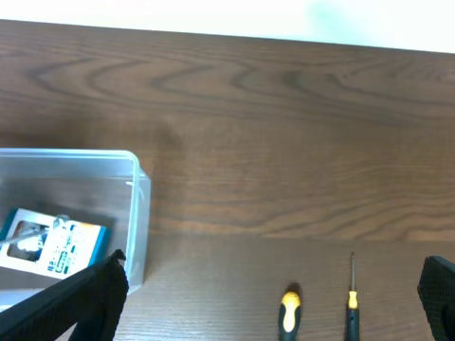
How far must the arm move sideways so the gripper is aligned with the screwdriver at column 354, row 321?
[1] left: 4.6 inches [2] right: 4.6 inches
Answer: [2] right: 4.6 inches
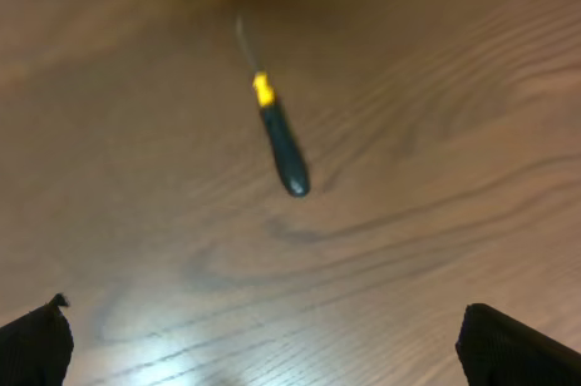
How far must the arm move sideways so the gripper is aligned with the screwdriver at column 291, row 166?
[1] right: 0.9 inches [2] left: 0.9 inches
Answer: [1] right: 0.9 inches
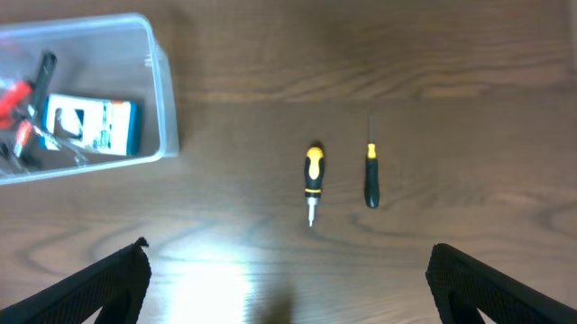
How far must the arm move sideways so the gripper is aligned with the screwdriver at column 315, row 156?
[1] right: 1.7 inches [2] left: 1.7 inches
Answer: [1] right: 1.7 inches
